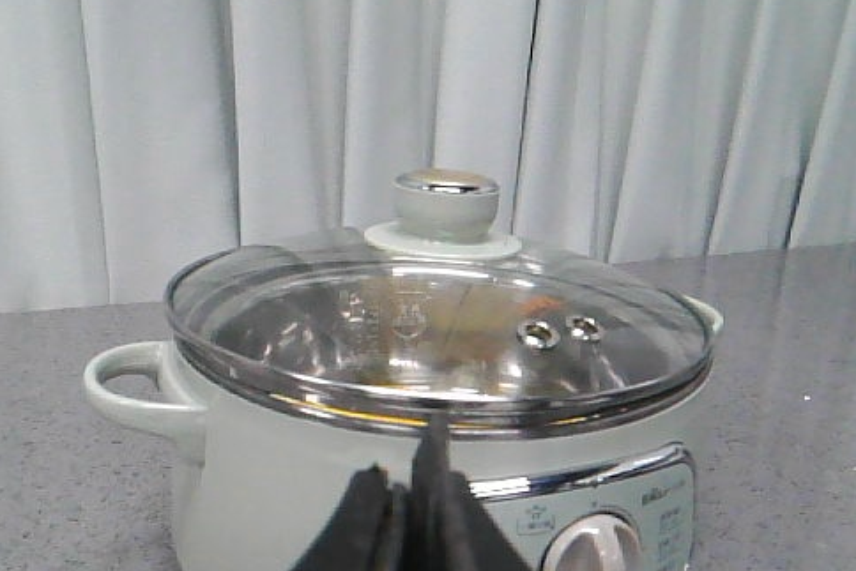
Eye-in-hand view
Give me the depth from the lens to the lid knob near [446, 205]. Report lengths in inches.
14

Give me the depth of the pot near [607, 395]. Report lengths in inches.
12

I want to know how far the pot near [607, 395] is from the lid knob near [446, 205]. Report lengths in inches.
4

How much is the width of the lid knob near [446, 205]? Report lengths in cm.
4

